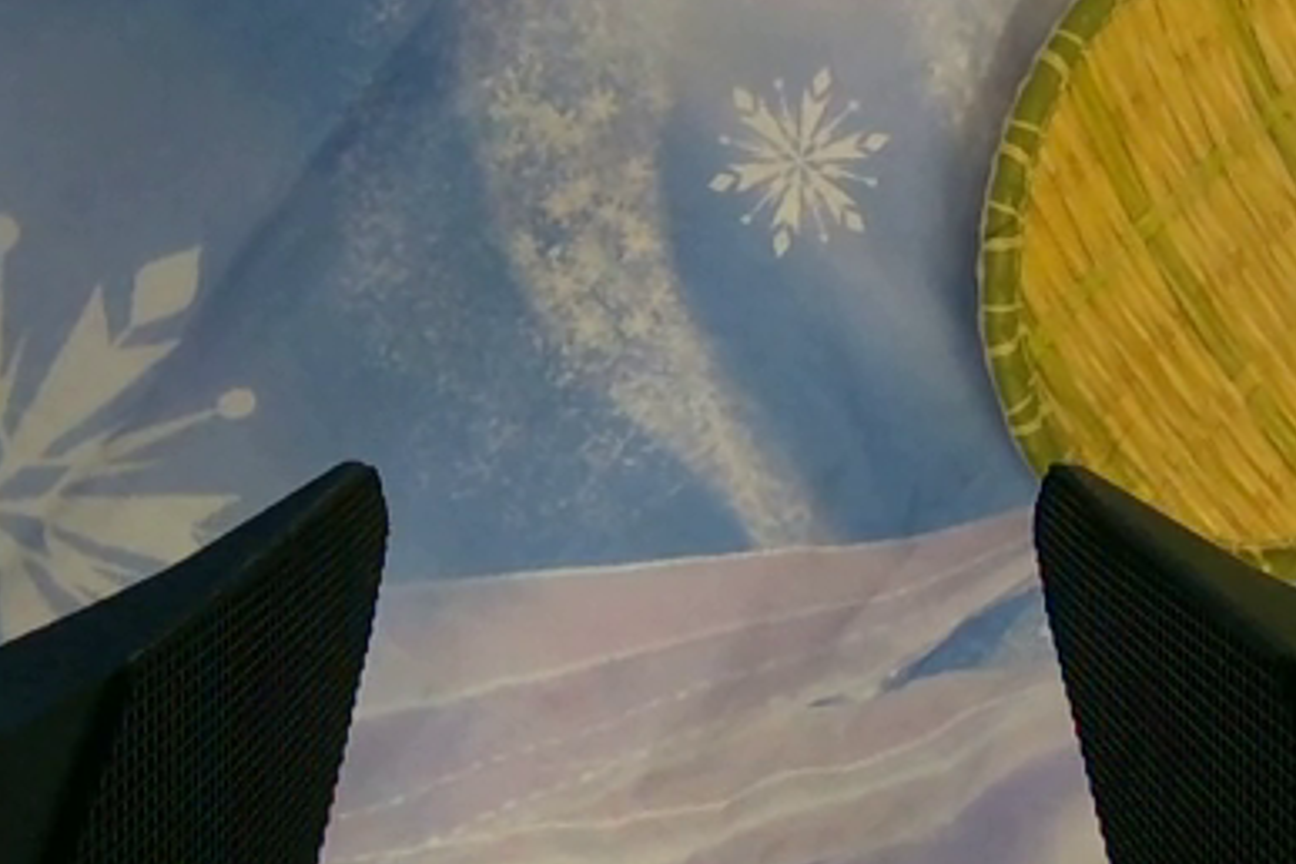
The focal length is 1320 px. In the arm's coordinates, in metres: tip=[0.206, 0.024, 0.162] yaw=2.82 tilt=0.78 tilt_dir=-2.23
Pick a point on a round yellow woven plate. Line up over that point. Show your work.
Round yellow woven plate: at (1274, 249)
Going straight down, the gripper lands at: (508, 328)
Gap right in the image: about 0.195 m
Gap up in the image: about 0.011 m
Image right, in the arm's axes = (cos(yaw), sin(yaw)) = (cos(2.82), sin(2.82)) = (-0.949, 0.316)
Image up, in the arm's axes = (-sin(yaw), cos(yaw)) = (-0.316, -0.949)
Move = gap right * image right + gap up * image up = 0.195 * (-0.949, 0.316) + 0.011 * (-0.316, -0.949) = (-0.189, 0.051) m
Target = tip + move = (0.206, 0.024) + (-0.189, 0.051) = (0.017, 0.075) m
Distance to move = sqrt((-0.189)^2 + 0.051^2) = 0.196 m
Lined up already (within 0.02 m)? 0.196 >= 0.02, so no
